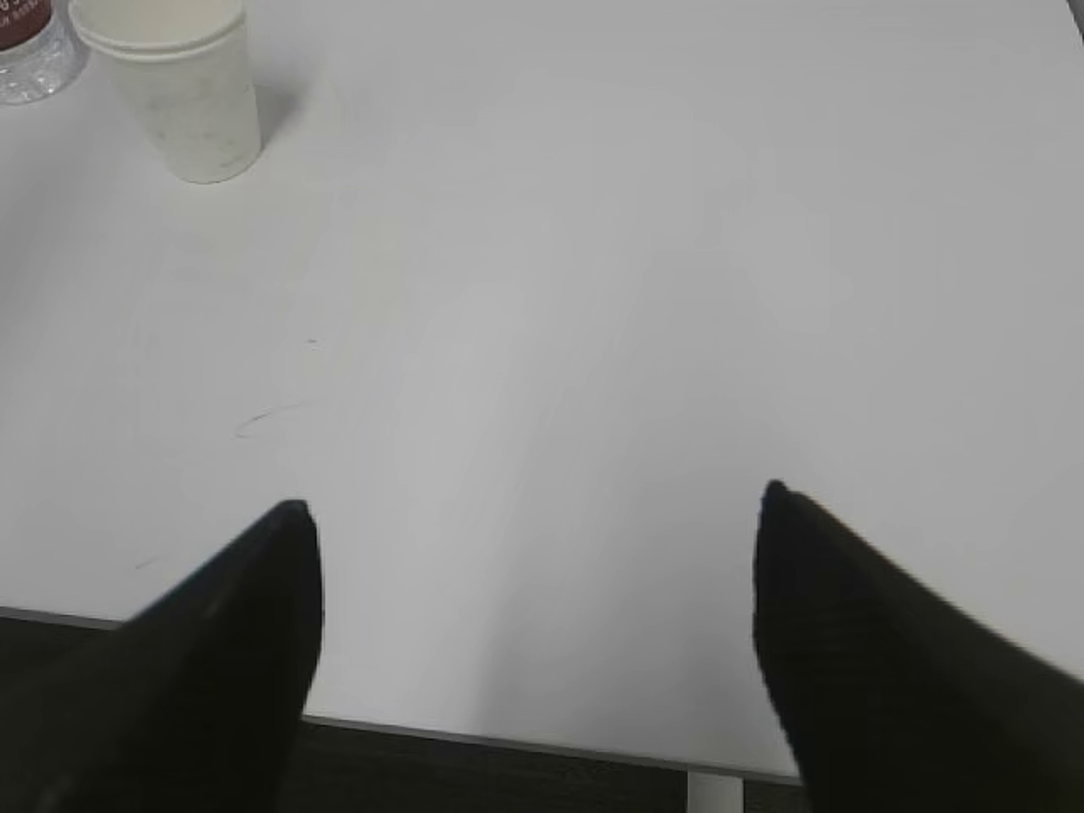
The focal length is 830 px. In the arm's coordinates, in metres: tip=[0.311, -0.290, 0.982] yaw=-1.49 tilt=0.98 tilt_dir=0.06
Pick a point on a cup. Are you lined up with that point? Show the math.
Cup: pixel (175, 55)
Going straight down, the gripper lands at: (519, 761)
Offset right in the image ≈ -0.159 m
Offset up in the image ≈ 0.294 m
Image right, in the arm's axes = (cos(yaw), sin(yaw)) = (cos(-1.49), sin(-1.49)) = (0.081, -0.997)
Image up, in the arm's axes = (-sin(yaw), cos(yaw)) = (0.997, 0.081)
Move = offset right × image right + offset up × image up = -0.159 × (0.081, -0.997) + 0.294 × (0.997, 0.081) = (0.280, 0.182) m
Goal = tip + move = (0.311, -0.290) + (0.280, 0.182) = (0.591, -0.108) m
Length of the move = √(0.280² + 0.182²) = 0.334 m
Lined up (within 0.02 m)? 0.334 ≥ 0.02, so no
